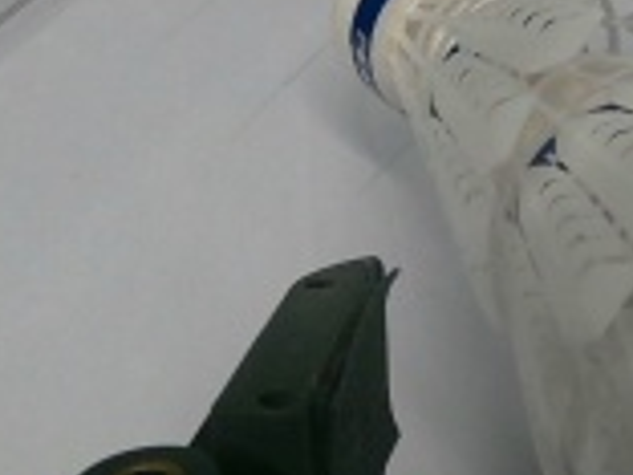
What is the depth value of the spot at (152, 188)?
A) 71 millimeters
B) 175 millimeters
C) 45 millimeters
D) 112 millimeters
B) 175 millimeters
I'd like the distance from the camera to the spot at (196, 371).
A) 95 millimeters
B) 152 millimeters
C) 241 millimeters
B) 152 millimeters
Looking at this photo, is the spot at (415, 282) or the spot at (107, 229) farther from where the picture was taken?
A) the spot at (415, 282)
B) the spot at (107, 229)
B) the spot at (107, 229)
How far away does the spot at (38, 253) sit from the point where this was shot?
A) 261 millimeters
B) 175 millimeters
B) 175 millimeters
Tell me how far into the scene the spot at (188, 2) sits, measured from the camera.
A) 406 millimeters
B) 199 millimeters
B) 199 millimeters
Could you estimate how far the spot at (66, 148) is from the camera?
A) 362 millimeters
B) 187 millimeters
B) 187 millimeters
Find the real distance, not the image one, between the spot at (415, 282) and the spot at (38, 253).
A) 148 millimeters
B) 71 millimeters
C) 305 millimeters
B) 71 millimeters
